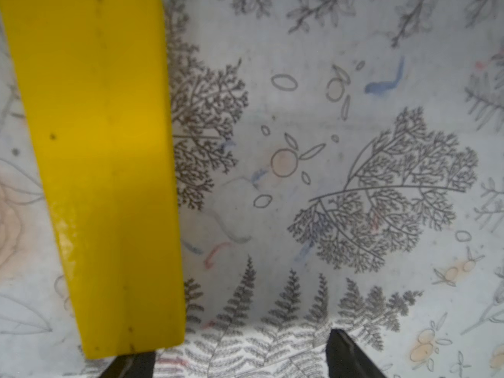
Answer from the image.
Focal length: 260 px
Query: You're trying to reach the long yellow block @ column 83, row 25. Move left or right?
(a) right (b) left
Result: b
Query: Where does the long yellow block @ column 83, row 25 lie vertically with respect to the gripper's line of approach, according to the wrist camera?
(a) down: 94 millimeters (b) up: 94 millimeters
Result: b
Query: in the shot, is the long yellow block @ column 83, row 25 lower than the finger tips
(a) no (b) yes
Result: a
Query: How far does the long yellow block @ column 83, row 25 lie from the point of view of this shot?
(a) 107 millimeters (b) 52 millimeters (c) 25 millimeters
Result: b
